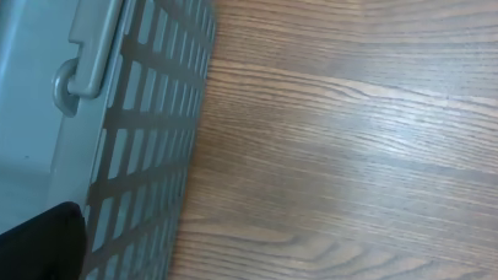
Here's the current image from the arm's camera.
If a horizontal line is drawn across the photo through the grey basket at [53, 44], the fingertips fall below it.
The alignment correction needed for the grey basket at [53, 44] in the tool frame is 10 in to the left and 3 in down.
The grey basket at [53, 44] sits 17 in from the gripper's fingertips.
